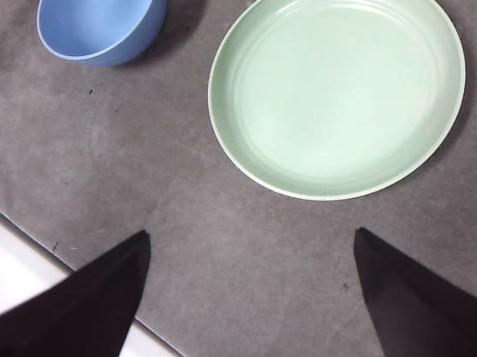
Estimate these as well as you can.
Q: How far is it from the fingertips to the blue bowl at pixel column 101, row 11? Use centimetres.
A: approx. 39.3 cm
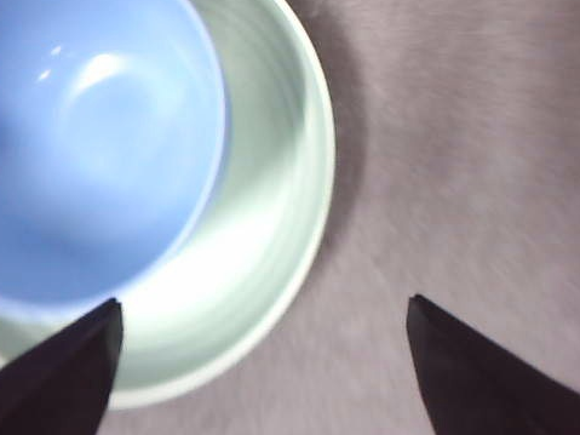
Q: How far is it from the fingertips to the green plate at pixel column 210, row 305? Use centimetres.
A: approx. 11.7 cm
